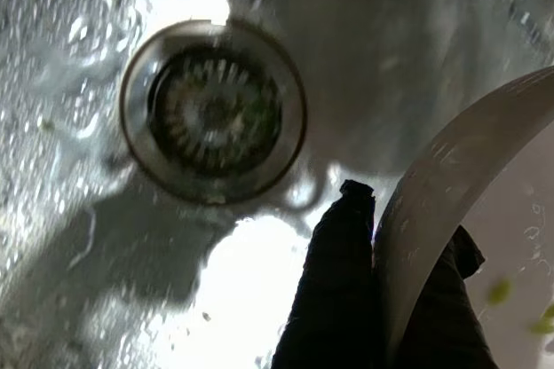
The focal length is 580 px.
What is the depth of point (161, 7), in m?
0.37
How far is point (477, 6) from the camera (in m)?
0.39
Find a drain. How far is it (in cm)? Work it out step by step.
Position in the image: (213, 114)
Endpoints: (120, 106), (303, 120)
Span in the image = sqrt((303 - 120)^2 + (120 - 106)^2) = 184 px
Actual span ≈ 12.2 cm
Distance from the camera = focal length * actual span / span in the image = 580 * 12.2 / 184 = 38.5 cm
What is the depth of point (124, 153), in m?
0.39
